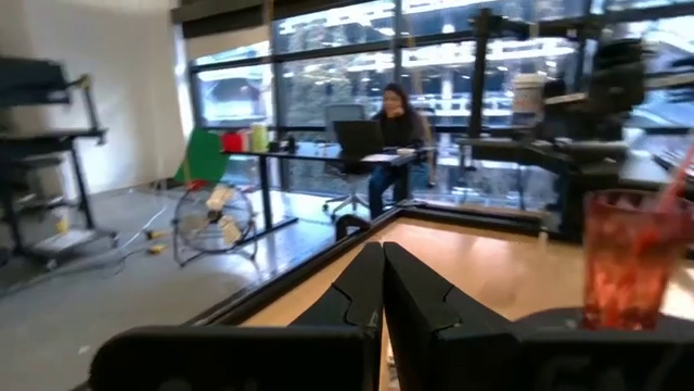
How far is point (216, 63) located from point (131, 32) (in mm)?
881

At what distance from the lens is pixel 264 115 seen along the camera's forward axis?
3.886 meters

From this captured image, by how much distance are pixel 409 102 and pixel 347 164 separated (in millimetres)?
655

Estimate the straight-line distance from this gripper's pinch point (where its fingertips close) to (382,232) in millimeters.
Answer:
618

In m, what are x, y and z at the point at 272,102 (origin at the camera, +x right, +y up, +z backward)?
(-0.842, 1.042, -3.805)

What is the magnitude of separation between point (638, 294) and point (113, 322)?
202.2cm

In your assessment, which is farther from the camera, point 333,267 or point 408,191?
point 408,191

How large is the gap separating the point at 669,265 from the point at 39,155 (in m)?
3.049

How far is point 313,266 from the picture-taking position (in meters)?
0.574

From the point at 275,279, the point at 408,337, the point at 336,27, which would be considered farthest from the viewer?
the point at 336,27

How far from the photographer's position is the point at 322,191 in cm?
369.9

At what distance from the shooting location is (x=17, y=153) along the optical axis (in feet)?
7.068

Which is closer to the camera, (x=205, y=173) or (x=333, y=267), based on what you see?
(x=333, y=267)

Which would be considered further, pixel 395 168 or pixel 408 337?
pixel 395 168

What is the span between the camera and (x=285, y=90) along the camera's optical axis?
12.217 ft

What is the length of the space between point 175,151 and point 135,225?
1454 millimetres

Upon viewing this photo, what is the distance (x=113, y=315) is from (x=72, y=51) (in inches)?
117.15

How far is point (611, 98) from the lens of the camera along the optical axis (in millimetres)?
520

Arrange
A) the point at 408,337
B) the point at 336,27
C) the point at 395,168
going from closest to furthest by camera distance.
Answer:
the point at 408,337 → the point at 395,168 → the point at 336,27

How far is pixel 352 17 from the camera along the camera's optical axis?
129.22 inches

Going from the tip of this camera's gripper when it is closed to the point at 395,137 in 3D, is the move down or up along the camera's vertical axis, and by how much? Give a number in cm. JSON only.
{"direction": "up", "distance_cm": 42.7}

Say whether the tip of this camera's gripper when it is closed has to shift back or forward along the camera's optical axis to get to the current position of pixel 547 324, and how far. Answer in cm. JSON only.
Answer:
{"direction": "forward", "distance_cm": 31.0}

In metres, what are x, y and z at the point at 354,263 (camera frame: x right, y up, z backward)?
(0.001, -0.016, -0.088)

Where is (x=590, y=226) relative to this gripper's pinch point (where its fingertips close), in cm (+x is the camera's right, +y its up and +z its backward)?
(26.8, -1.3, -29.3)

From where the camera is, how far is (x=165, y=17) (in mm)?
3941

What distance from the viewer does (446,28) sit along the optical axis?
2988 millimetres

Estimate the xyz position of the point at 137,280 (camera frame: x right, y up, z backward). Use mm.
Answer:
(-1274, -489, -2080)
